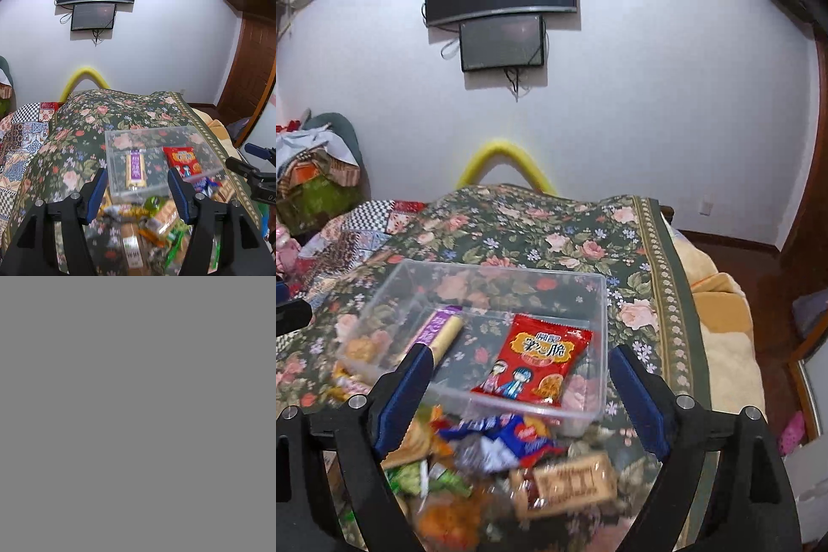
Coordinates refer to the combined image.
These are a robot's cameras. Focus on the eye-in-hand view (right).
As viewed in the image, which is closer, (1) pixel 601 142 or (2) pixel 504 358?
(2) pixel 504 358

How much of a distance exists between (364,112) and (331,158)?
0.35 metres

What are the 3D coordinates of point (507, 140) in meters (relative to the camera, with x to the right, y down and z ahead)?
(-0.214, -0.707, 1.233)

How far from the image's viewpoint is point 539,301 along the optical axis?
0.32 metres

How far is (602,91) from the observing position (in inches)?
41.30

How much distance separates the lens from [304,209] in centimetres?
91.9

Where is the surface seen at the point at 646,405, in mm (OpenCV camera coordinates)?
(32, 41, 74)

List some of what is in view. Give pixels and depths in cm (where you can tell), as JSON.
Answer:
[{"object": "red noodle snack packet", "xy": [536, 361], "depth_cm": 24.7}, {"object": "clear plastic bin", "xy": [602, 340]}, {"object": "purple label", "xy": [432, 329], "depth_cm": 27.8}, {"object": "yellow curved bar", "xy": [506, 153], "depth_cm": 126.6}]

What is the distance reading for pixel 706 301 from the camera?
13.16 inches

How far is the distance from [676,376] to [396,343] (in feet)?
1.10

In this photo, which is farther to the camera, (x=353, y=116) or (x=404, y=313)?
(x=353, y=116)

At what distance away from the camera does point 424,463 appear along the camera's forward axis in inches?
6.09

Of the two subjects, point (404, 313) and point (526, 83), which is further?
point (526, 83)

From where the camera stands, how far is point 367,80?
896 millimetres

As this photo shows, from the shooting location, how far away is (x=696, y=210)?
1465 millimetres

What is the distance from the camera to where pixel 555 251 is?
449 millimetres

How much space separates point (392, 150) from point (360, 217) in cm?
71.7

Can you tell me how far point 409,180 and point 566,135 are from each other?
0.95 meters
